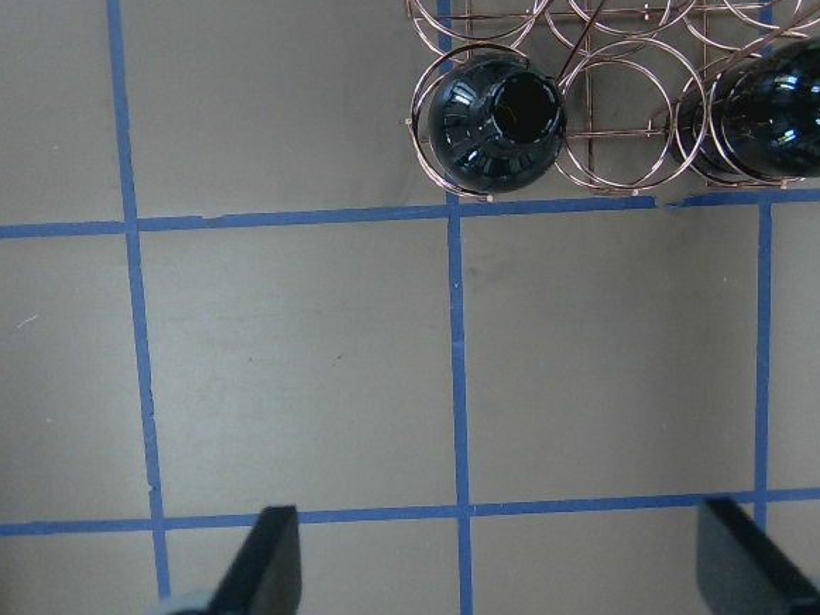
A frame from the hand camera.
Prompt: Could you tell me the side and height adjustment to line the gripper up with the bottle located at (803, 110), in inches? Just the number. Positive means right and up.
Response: (+6.4, +4.9)

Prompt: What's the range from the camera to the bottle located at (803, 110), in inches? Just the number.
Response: 12.5

